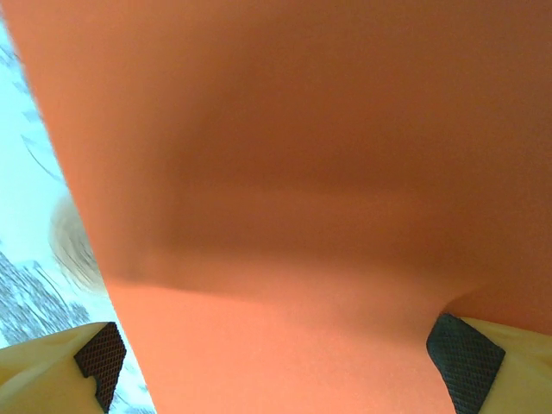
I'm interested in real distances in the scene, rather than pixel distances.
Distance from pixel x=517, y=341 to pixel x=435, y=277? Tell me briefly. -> Going straight from pixel x=435, y=277 to pixel x=517, y=341 covers 0.023 meters.
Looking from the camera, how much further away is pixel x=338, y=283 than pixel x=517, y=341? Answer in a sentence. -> The distance from the camera to pixel x=338, y=283 exceeds that to pixel x=517, y=341 by 0.024 meters.
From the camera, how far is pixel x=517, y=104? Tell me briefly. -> The distance between the lens and pixel x=517, y=104 is 0.076 meters.
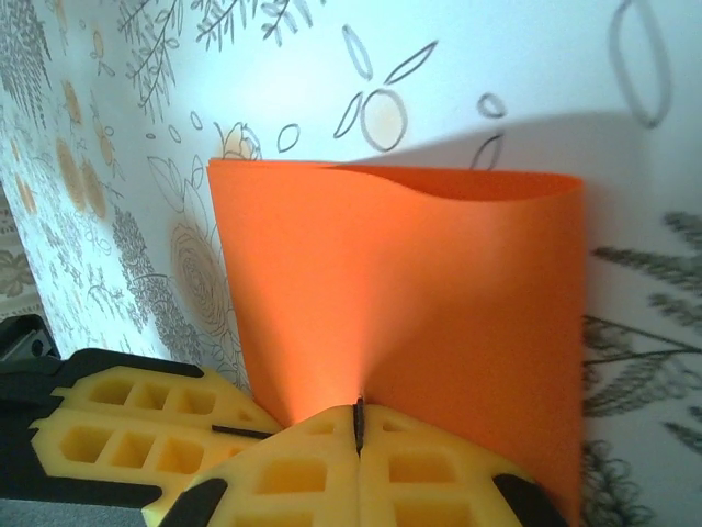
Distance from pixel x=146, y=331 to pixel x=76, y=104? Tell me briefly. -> Going straight from pixel x=76, y=104 to pixel x=146, y=331 covers 0.107 meters.
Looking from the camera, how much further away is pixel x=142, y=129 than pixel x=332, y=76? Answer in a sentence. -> The distance from the camera to pixel x=142, y=129 exceeds that to pixel x=332, y=76 by 0.067 meters.
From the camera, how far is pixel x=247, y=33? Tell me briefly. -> The distance between the lens and pixel x=247, y=33 is 0.086 meters.
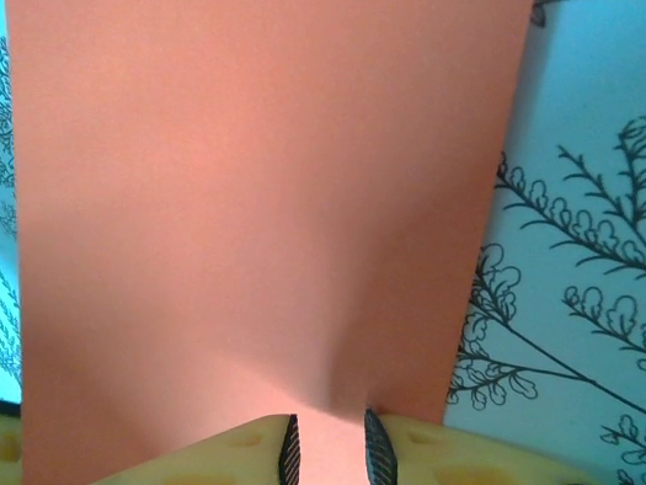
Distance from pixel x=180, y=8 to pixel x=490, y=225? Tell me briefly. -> Going straight from pixel x=490, y=225 to pixel x=180, y=8 covers 0.059 meters.
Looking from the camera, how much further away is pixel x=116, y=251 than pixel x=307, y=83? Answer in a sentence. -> The distance from the camera to pixel x=116, y=251 exceeds that to pixel x=307, y=83 by 0.033 meters.
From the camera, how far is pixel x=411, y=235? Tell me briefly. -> The distance between the lens and pixel x=411, y=235 is 0.070 meters.
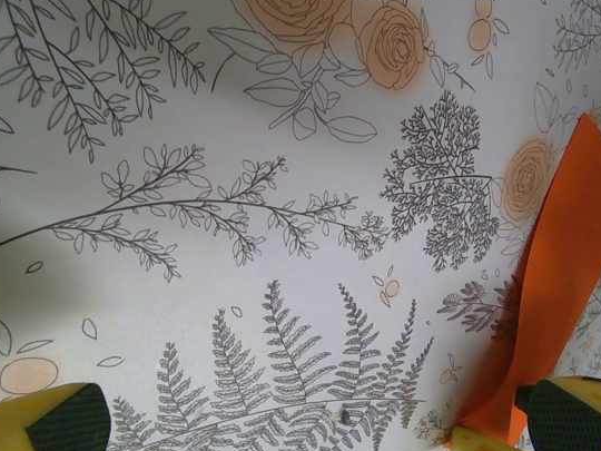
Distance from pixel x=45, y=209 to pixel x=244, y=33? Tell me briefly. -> Going straight from pixel x=244, y=33 to pixel x=45, y=209 covers 0.067 meters.
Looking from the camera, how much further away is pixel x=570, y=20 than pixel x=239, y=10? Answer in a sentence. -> The distance from the camera to pixel x=570, y=20 exceeds that to pixel x=239, y=10 by 0.074 meters.
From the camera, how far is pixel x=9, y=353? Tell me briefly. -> The distance between the lens and pixel x=9, y=353 is 0.107 meters.
